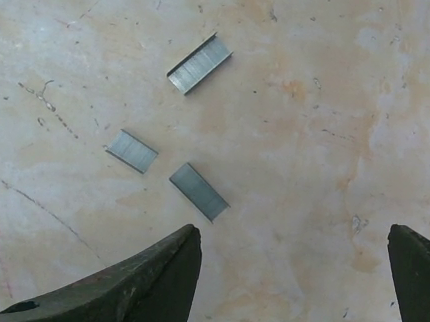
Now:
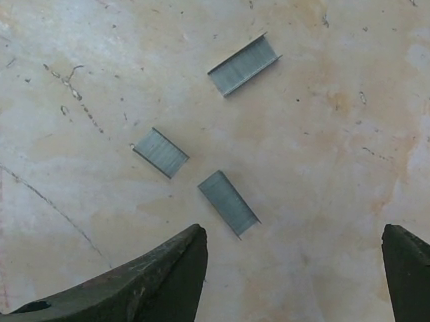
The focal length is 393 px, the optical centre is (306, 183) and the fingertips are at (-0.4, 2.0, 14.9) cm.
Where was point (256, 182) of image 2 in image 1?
[223, 171]
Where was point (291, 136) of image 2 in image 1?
[252, 125]
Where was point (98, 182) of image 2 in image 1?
[78, 182]
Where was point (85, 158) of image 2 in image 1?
[65, 162]
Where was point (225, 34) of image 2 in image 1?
[179, 38]
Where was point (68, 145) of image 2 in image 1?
[48, 152]
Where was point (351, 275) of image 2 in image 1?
[325, 249]
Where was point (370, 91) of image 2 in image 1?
[324, 76]
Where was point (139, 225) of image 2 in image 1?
[120, 217]
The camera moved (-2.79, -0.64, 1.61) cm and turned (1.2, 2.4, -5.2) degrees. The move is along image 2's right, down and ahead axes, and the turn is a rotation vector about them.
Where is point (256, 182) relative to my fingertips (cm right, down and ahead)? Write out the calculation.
Match in image 1: (223, 171)
Lens distortion: small
Corrected for the turn = (223, 171) rotated by (-1.2, -2.4, 5.2) degrees = (207, 171)
Parallax in x = 207 - 256 = -49 px
Pixels from centre = 207 - 306 = -99 px
Depth = (focal length * move right - pixels from centre * move ahead) / parallax = (393 * (-2.79) - (-99) * 1.61) / (-49) = (-1096.47 - (-159.39)) / (-49) = -937.08 / (-49) = 19.1 cm
Right of the camera = (x - centre x) * depth / focal length = (256 - 306) * 19.1 / 393 = -2.4 cm
Down from the camera = (y - centre y) * depth / focal length = (182 - 183) * 19.1 / 393 = 0.0 cm
Offset = (right, down, depth) - fingertips = (-2.4, 0.0, 19.1) - (-0.4, 2.0, 14.9) = (-2.0, -2.0, 4.2) cm
Between the fingers? no
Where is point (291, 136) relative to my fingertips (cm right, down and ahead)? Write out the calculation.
Match in image 1: (252, 125)
Lens distortion: small
Corrected for the turn = (252, 125) rotated by (-1.2, -2.4, 5.2) degrees = (240, 128)
Parallax in x = 240 - 291 = -51 px
Pixels from centre = 240 - 306 = -66 px
Depth = (focal length * move right - pixels from centre * move ahead) / parallax = (393 * (-2.79) - (-66) * 1.61) / (-51) = (-1096.47 - (-106.26)) / (-51) = -990.21 / (-51) = 19.4 cm
Right of the camera = (x - centre x) * depth / focal length = (291 - 306) * 19.4 / 393 = -0.7 cm
Down from the camera = (y - centre y) * depth / focal length = (136 - 183) * 19.4 / 393 = -2.3 cm
Offset = (right, down, depth) - fingertips = (-0.7, -2.3, 19.4) - (-0.4, 2.0, 14.9) = (-0.3, -4.3, 4.5) cm
Between the fingers? no
